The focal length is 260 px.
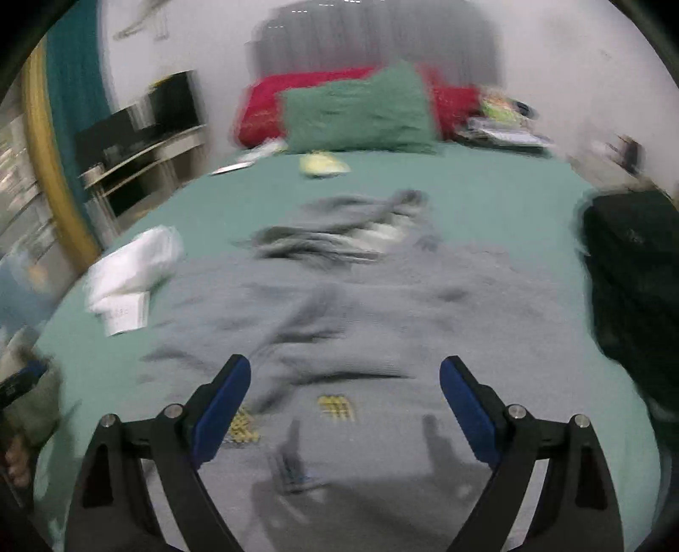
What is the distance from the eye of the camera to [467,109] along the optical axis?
0.760 meters

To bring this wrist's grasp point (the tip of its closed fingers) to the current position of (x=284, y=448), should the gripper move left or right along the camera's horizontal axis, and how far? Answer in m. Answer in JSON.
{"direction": "left", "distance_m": 0.033}

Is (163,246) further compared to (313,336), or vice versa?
(163,246)

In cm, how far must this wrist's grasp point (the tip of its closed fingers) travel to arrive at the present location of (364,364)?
3.1

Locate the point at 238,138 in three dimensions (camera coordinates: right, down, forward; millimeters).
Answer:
(-501, -695, 1036)

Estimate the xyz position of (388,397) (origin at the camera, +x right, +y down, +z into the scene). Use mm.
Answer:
(26, 65, 134)

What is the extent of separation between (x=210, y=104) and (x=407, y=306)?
1.930 meters

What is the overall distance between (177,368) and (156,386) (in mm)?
24

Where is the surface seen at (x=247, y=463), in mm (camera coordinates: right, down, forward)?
(-53, 100, 110)

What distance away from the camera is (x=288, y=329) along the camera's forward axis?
183 mm

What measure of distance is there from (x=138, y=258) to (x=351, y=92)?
804mm

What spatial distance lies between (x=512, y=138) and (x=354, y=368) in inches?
35.21

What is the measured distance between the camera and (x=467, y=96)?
2.410ft

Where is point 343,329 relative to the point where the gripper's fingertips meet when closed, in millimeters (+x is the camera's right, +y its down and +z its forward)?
(0, -4, 48)

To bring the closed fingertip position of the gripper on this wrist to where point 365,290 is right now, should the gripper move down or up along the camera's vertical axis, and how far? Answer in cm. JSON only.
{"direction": "up", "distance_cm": 3.0}

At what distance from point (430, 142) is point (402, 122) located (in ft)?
0.355

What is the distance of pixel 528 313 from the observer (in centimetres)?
15.9

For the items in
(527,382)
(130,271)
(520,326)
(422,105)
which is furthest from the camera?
(422,105)

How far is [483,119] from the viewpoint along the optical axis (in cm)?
70.7

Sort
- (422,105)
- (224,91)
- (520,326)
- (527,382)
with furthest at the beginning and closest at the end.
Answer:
(224,91), (422,105), (520,326), (527,382)

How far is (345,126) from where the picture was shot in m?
0.747

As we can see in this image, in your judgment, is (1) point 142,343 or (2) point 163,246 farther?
(2) point 163,246

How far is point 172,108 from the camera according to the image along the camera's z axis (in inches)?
42.23

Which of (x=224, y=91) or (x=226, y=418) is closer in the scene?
(x=226, y=418)

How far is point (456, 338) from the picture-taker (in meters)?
0.157

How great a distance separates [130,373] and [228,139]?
1.811 metres

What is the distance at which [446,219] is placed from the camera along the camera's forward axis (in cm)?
26.9
